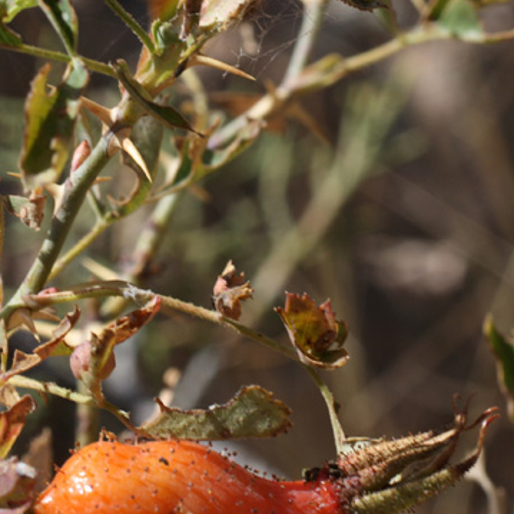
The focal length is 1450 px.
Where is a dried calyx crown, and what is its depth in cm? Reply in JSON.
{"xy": [405, 468], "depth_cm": 8.7}
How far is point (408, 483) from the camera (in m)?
0.085
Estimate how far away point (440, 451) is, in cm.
8.6
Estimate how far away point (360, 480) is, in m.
0.086
